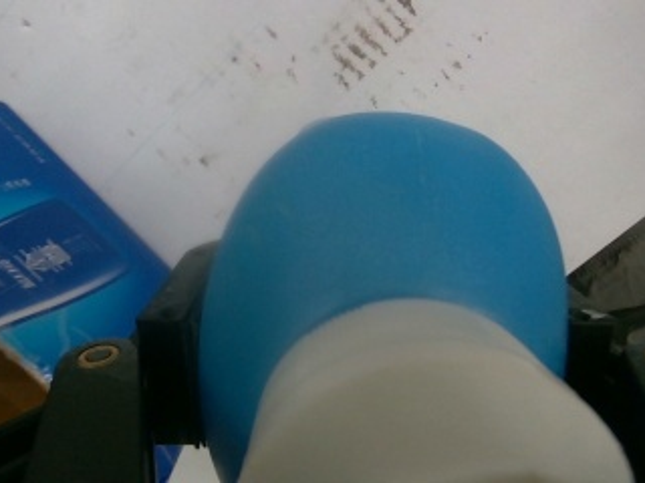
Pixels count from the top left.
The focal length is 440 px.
Prompt: Distance of the point at (x=13, y=230) from the lens?
(A) 22.9 cm
(B) 47.2 cm
Response: (A) 22.9 cm

Prompt: Report the depth value at the point at (x=480, y=95).
(A) 67.1 cm
(B) 31.9 cm
Response: (B) 31.9 cm

Prompt: distance from the point at (x=170, y=294) to the point at (x=256, y=310)?
Response: 2.1 cm.

Prompt: What's the distance between the point at (x=13, y=230) and the point at (x=55, y=292)?
(A) 10.9 cm
(B) 6.8 cm
(C) 17.4 cm
(D) 4.3 cm
Response: (D) 4.3 cm

Prompt: Estimate the distance between the camera and the point at (x=170, y=294).
(A) 11.8 cm
(B) 8.3 cm
Response: (B) 8.3 cm

